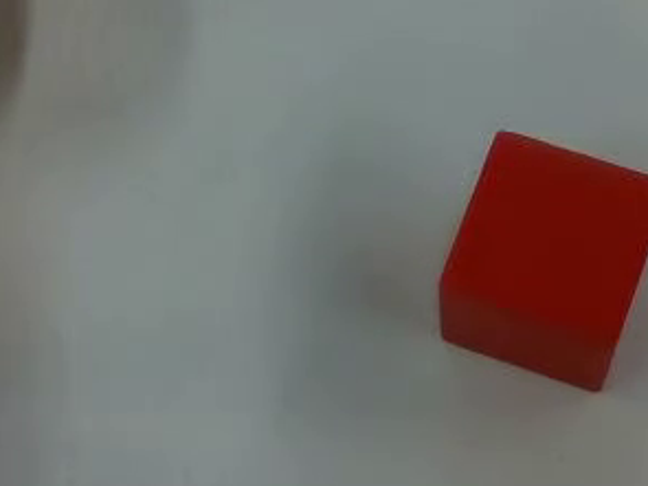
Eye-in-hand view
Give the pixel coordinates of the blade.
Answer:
I'd need a view that shows the blade, and this one doesn't.
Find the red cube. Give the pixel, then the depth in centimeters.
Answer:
<550, 256>, 34.4 cm
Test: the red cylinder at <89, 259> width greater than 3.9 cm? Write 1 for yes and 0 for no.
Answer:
This photo doesn't show any red cylinder.
